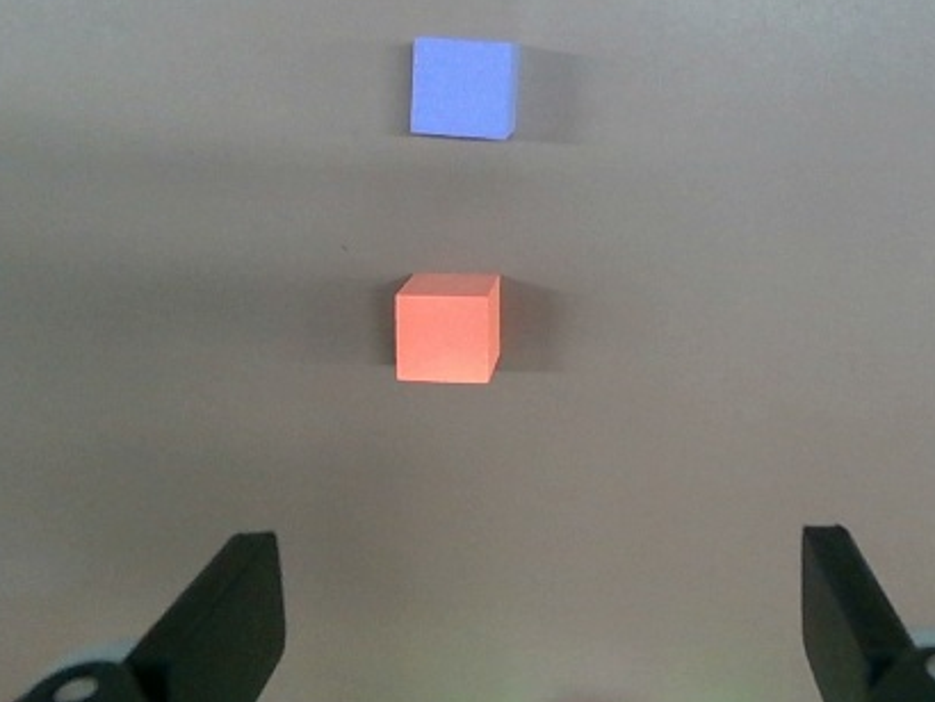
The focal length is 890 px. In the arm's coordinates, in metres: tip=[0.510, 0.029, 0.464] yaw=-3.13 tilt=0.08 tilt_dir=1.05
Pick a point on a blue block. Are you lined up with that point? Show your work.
Blue block: pixel (466, 80)
Going straight down, the gripper lands at: (607, 181)
Gap right in the picture ≈ -0.085 m
Gap up in the picture ≈ 0.074 m
Picture right, in the arm's axes = (cos(yaw), sin(yaw)) = (cos(-3.13), sin(-3.13)) = (-1.000, -0.012)
Picture up, in the arm's axes = (-sin(yaw), cos(yaw)) = (0.012, -1.000)
Move = gap right × picture right + gap up × picture up = -0.085 × (-1.000, -0.012) + 0.074 × (0.012, -1.000) = (0.086, -0.073) m
Target = tip + move = (0.510, 0.029) + (0.086, -0.073) = (0.596, -0.044) m
Distance to move = √(0.086² + (-0.073)²) = 0.113 m
Lined up (within 0.02 m)? 0.113 ≥ 0.02, so no
